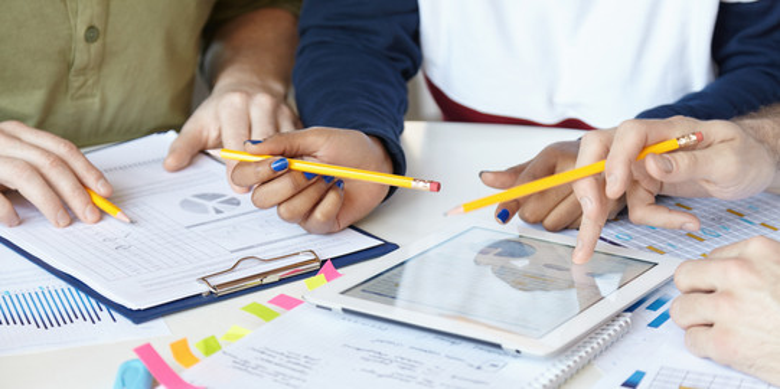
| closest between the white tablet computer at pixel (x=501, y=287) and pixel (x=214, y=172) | The white tablet computer at pixel (x=501, y=287). |
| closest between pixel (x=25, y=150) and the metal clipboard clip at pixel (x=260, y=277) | The metal clipboard clip at pixel (x=260, y=277). |
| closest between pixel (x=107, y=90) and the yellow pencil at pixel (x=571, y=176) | The yellow pencil at pixel (x=571, y=176). |
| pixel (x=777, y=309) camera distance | 810 millimeters. |
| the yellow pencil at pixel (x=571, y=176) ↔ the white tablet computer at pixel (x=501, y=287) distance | 107 millimeters. |
